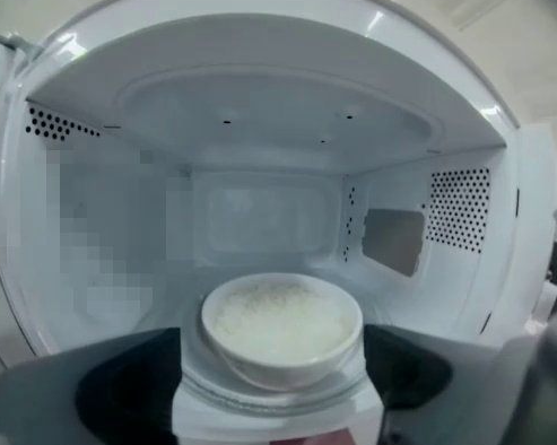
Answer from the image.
**Question:** depth of the open microwave at (382, 238)
**Answer:** 19.7 cm.

**Question:** From the camera's point of view, is the point at (407, 254) more than 30 cm away?
**Answer:** No.

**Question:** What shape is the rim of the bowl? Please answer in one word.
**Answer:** Round

**Question:** What depth would a depth sensor at the camera report for the point at (420, 197)?
**Answer:** 14.4 cm.

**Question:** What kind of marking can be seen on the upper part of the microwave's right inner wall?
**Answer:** A grid of small dark holes

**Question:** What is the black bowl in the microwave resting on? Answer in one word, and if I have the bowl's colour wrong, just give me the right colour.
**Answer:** White

**Question:** which one closer to camera, the point at (373, 236) or the point at (211, 259)?
**Answer:** The point at (373, 236).

